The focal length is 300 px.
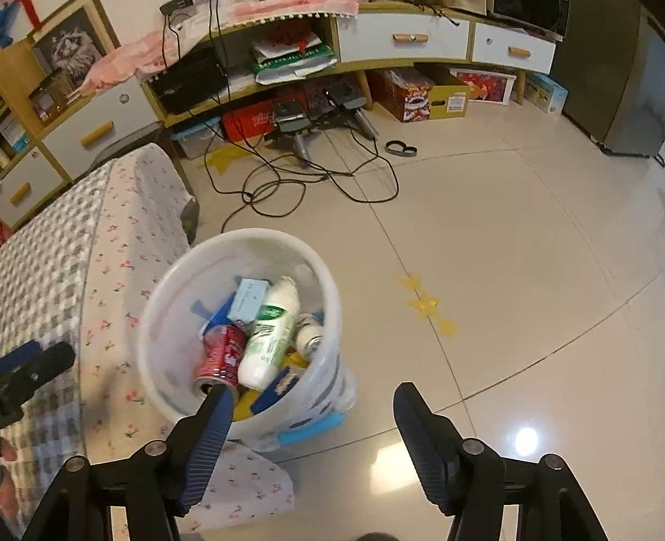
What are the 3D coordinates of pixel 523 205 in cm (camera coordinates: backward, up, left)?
(-67.7, 19.2, -51.2)

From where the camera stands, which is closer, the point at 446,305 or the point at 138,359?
the point at 138,359

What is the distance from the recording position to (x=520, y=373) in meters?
0.461

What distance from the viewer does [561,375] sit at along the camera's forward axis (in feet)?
1.460

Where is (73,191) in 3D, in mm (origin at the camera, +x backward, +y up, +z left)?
(-387, 170, 468)

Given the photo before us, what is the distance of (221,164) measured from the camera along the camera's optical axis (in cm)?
85.6

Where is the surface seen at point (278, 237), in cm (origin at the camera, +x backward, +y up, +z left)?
(-26.4, 3.0, 4.7)

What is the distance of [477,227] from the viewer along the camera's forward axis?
644 mm

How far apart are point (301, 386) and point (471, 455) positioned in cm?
13.9

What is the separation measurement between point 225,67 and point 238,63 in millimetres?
45

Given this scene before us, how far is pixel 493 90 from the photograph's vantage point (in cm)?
94.1

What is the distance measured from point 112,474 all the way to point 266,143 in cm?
96.4

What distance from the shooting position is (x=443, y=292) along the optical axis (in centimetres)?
56.3

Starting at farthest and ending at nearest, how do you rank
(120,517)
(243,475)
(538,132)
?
(538,132) > (243,475) > (120,517)

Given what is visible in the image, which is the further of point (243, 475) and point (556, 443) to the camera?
point (556, 443)

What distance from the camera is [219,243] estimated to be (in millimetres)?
276

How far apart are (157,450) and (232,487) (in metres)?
0.249

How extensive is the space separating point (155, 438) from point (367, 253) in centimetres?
51.8

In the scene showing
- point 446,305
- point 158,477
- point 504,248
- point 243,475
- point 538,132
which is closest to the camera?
point 158,477

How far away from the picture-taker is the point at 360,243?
0.640m

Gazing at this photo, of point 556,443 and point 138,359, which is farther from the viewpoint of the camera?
point 556,443

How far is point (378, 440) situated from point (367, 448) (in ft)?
0.074

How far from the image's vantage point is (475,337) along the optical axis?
0.508 metres
